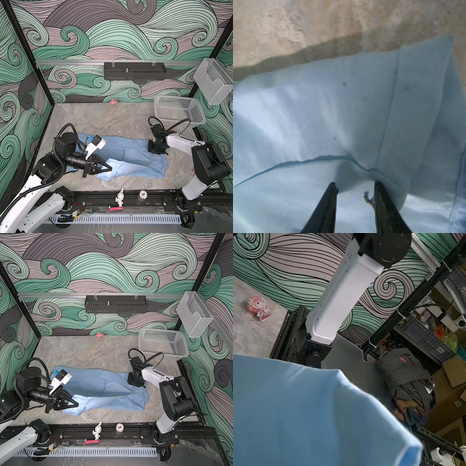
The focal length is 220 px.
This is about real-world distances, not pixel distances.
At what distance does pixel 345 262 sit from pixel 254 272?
19.44 inches

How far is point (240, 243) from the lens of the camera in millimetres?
700

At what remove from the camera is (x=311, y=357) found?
0.475 m

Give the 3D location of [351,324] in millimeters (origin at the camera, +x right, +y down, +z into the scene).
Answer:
(12, -90, 854)

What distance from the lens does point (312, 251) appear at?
713 millimetres

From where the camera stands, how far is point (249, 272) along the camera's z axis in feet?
2.450

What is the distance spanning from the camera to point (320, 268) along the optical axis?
74.2 centimetres

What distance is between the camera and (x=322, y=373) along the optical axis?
0.145 meters

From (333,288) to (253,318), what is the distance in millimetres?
321

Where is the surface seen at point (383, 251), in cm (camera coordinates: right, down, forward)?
(5.0, -13.2, 31.7)

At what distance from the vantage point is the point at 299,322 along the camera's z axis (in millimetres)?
738

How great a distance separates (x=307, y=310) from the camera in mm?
812

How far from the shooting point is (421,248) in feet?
2.171

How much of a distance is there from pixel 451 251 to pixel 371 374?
18.31 inches

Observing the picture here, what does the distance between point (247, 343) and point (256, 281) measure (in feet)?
0.992

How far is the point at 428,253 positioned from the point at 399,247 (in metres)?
0.415

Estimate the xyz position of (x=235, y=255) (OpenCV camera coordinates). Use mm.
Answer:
(-350, -271, 718)

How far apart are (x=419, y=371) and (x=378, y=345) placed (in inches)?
7.66

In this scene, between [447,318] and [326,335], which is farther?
[447,318]
